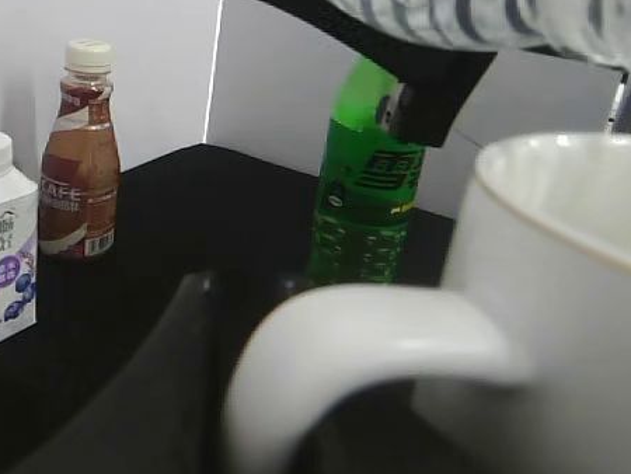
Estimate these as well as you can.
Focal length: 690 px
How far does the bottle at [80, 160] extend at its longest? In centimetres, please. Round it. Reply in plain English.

Looks like 16 centimetres.

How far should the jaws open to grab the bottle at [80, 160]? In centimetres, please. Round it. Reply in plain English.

Approximately 5 centimetres.

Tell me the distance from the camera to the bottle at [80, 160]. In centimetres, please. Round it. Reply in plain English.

Close to 51 centimetres.

